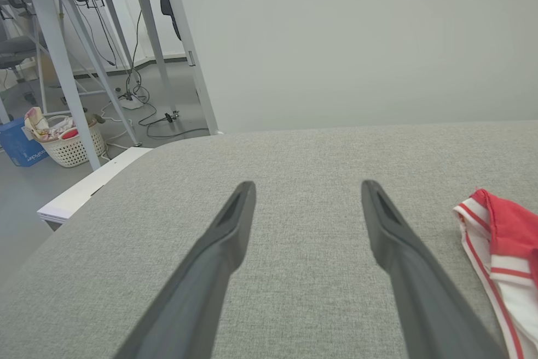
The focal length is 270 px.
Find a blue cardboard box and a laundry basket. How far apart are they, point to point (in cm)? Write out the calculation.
Blue cardboard box: at (26, 152), depth ~ 133.0 cm
Laundry basket: at (65, 150), depth ~ 124.2 cm
Gap in the image plane ~ 30.3 cm
Depth gap = 133.0 - 124.2 = 8.8 cm
Total distance = sqrt(gap in the image plane**2 + depth gap**2) = sqrt(30.3**2 + 8.8**2) = 31.6 cm
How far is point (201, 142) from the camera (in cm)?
46.7
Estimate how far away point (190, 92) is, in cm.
198.0
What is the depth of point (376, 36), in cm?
55.1
